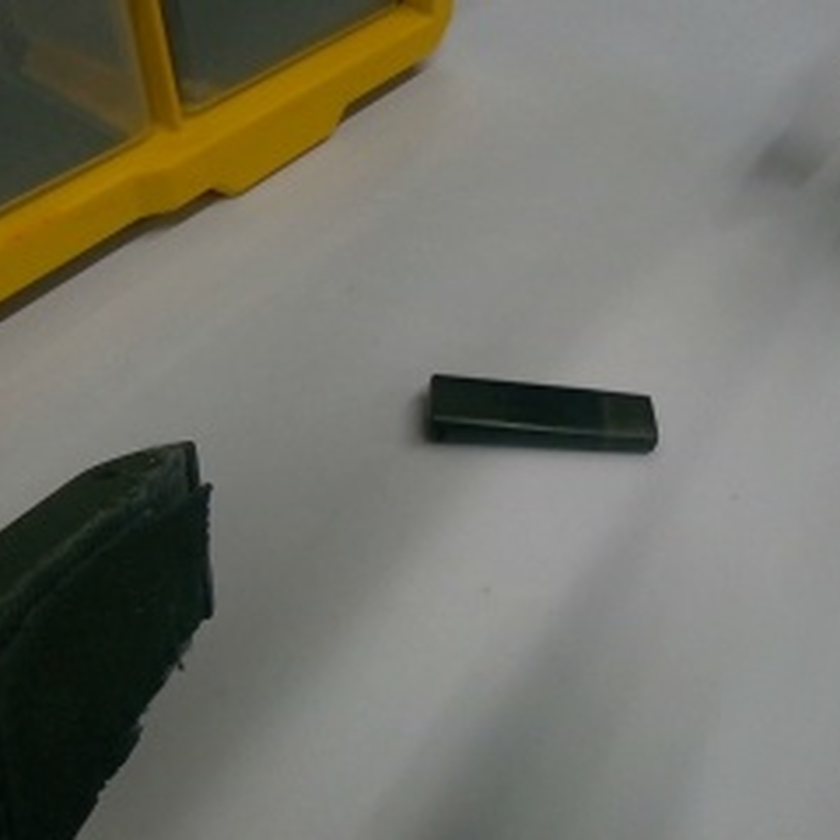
What's the real length of the stick, longest dimension?
A: 12.4 centimetres B: 6.3 centimetres
B
depth of the stick
A: 37.5 centimetres B: 20.3 centimetres
B
